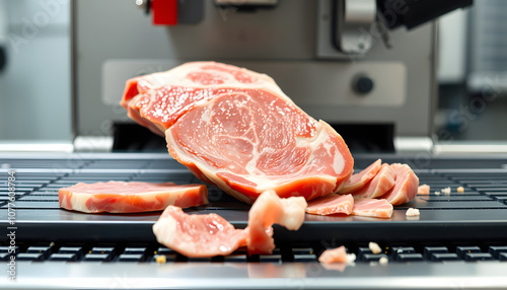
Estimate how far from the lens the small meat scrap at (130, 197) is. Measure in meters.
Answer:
0.598 m.
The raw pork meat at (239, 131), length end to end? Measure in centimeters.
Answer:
20.7 cm.
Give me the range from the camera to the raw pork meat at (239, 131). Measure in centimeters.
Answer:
67.0 cm.
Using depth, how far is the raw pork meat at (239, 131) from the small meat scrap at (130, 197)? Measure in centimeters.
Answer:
12.2 cm.
